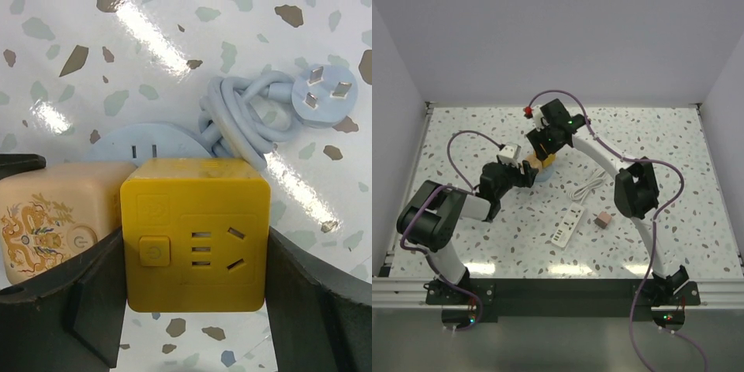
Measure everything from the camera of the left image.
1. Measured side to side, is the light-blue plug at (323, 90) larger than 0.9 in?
Yes.
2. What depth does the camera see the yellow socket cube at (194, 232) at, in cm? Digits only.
12.3
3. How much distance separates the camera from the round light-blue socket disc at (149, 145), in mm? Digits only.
193
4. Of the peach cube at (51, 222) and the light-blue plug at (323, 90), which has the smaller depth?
peach cube
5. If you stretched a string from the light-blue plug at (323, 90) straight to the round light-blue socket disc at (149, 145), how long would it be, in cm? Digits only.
11.5
